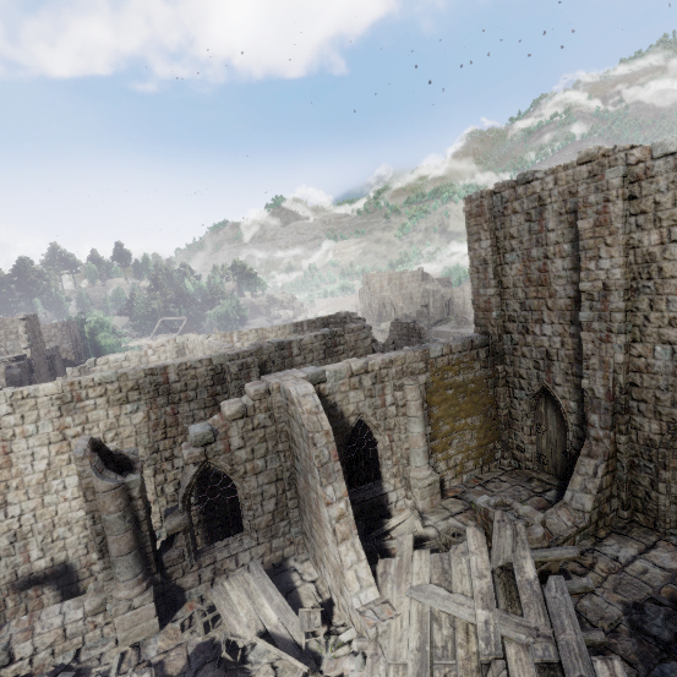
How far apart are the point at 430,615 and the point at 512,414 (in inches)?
401

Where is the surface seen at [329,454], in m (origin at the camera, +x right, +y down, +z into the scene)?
(-0.23, 3.19, 10.69)

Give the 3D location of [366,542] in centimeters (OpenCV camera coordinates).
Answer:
(95, 684, 1300)

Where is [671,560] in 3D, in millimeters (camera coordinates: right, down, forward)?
(9532, 6354, 10988)

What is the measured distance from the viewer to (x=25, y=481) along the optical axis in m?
13.0

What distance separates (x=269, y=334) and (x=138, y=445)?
13153mm

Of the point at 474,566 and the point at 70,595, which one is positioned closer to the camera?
the point at 474,566

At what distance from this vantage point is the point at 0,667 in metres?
9.91

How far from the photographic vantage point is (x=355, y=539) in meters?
10.4

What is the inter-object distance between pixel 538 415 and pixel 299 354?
10.4 m

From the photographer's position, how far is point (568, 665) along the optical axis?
7156 millimetres

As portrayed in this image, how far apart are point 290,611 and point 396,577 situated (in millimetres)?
2998

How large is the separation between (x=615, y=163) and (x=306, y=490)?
13.5 metres

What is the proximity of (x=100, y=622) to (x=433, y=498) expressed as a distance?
438 inches

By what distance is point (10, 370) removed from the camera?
74.5 feet

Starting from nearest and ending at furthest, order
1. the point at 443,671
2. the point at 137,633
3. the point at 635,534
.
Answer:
the point at 443,671, the point at 137,633, the point at 635,534

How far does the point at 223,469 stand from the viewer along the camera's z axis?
12302 mm

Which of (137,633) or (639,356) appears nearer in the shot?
(137,633)

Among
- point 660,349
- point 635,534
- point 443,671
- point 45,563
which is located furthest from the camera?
point 45,563

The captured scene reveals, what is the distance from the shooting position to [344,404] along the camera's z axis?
13806 millimetres

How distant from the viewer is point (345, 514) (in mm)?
10463

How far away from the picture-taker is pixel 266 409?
12.6 meters
